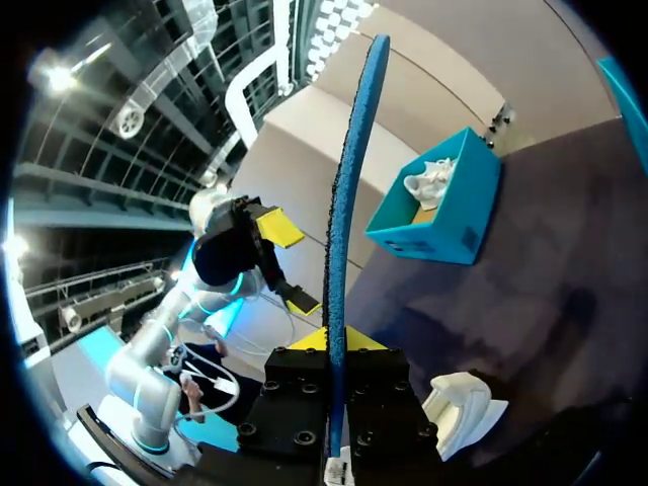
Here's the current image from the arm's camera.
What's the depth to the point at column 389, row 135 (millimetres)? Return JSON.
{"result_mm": 1890}
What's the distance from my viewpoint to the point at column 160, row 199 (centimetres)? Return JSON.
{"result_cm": 404}
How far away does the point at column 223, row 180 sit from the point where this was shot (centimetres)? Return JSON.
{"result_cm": 568}
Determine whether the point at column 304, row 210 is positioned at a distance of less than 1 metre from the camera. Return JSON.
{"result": false}
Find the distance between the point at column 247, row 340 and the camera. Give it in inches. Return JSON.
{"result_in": 73}
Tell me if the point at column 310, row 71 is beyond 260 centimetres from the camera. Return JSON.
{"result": true}
